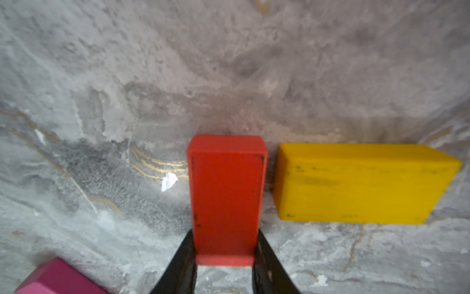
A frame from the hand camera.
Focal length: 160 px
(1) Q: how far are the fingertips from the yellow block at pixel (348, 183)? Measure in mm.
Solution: 68 millimetres.
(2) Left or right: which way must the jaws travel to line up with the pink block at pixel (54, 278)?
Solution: Left.
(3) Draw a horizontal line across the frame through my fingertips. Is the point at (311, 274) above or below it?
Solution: Below.
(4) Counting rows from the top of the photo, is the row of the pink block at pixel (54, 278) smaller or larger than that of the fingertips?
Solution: Larger.
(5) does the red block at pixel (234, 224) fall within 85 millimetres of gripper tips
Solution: Yes.
